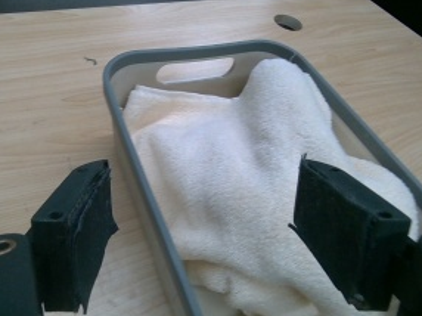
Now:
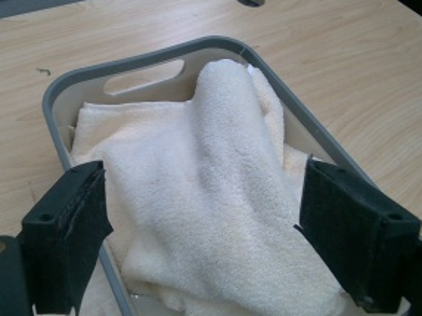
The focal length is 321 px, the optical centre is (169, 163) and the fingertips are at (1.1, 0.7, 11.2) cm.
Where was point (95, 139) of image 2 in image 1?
[141, 122]
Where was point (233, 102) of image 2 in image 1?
[292, 92]
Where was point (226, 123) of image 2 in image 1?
[286, 109]
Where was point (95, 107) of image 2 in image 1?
[147, 89]
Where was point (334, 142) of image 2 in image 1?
[385, 148]
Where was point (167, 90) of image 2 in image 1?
[214, 87]
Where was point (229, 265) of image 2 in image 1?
[289, 239]
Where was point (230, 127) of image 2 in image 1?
[290, 113]
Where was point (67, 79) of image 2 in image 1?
[127, 57]
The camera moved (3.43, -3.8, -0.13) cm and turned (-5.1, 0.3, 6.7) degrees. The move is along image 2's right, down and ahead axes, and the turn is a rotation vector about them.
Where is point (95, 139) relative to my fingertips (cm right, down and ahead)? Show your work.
Match in image 1: (141, 122)
Lens distortion: small
Without the rotation = (141, 122) rotated by (5.1, -0.3, -6.7) degrees = (133, 96)
Parallax in y = 96 - 139 = -43 px
Pixels from centre = 96 - 163 = -67 px
Depth = (focal length * move down - pixels from centre * move ahead) / parallax = (321 * (-3.8) - (-67) * (-0.13)) / (-43) = (-1219.8 - 8.71) / (-43) = -1228.51 / (-43) = 28.6 cm
Right of the camera = (x - centre x) * depth / focal length = (95 - 169) * 28.6 / 321 = -6.6 cm
Down from the camera = (y - centre y) * depth / focal length = (139 - 163) * 28.6 / 321 = -2.1 cm
Offset = (right, down, depth) - fingertips = (-6.6, -2.1, 28.6) - (1.1, 0.7, 11.2) = (-7.7, -2.8, 17.4) cm
Between the fingers? no
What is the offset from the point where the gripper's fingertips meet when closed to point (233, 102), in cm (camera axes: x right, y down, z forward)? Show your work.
Match in image 1: (292, 92)
Lens distortion: small
Without the rotation = (292, 92) rotated by (5.1, -0.3, -6.7) degrees = (282, 47)
Parallax in y = 47 - 102 = -55 px
Pixels from centre = 47 - 163 = -116 px
Depth = (focal length * move down - pixels from centre * move ahead) / parallax = (321 * (-3.8) - (-116) * (-0.13)) / (-55) = (-1219.8 - 15.08) / (-55) = -1234.88 / (-55) = 22.5 cm
Right of the camera = (x - centre x) * depth / focal length = (233 - 169) * 22.5 / 321 = 4.5 cm
Down from the camera = (y - centre y) * depth / focal length = (102 - 163) * 22.5 / 321 = -4.3 cm
Offset = (right, down, depth) - fingertips = (4.5, -4.3, 22.5) - (1.1, 0.7, 11.2) = (3.4, -5.0, 11.3) cm
Between the fingers? no
